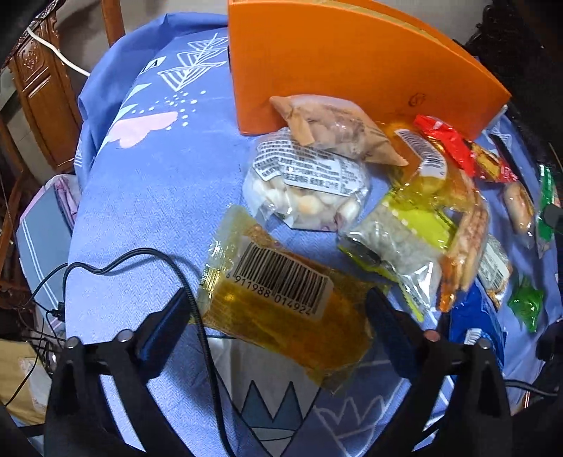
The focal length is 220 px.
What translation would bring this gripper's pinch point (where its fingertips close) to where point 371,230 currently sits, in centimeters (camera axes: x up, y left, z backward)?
(3.6, -6.1, -0.3)

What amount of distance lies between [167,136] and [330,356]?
8.59 inches

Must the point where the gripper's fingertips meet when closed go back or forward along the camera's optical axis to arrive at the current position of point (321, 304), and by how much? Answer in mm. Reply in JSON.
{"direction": "back", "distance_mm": 33}

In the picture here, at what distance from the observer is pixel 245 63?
0.344 feet

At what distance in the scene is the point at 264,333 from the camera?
9.4 cm

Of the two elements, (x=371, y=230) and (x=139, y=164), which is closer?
(x=371, y=230)

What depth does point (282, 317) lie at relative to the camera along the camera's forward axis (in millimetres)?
95

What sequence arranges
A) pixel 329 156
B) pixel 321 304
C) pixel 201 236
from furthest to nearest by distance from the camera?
pixel 201 236 → pixel 329 156 → pixel 321 304

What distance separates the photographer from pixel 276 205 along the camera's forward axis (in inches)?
4.86

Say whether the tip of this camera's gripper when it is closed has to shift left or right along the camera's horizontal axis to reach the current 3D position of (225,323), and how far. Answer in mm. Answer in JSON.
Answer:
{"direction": "left", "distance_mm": 26}

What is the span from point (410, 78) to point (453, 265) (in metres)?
0.148

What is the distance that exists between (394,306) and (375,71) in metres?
0.173

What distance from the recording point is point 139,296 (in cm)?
12.6

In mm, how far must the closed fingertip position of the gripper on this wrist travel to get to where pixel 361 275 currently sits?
58

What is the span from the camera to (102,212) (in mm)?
145

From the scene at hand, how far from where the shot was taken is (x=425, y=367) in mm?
48

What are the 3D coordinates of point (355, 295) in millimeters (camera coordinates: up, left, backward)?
(-34, -41, -107)

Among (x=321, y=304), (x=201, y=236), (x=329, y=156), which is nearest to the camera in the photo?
(x=321, y=304)

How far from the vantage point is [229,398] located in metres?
0.107

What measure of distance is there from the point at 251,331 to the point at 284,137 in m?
0.108

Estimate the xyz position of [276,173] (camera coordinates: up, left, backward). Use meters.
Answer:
(0.032, 0.001, -0.117)

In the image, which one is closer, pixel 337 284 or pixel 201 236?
pixel 337 284

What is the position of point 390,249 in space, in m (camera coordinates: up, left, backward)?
(-0.012, -0.072, -0.126)

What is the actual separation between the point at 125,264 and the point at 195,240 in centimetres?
6.2

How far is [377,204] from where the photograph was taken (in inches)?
5.80

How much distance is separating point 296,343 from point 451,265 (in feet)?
0.364
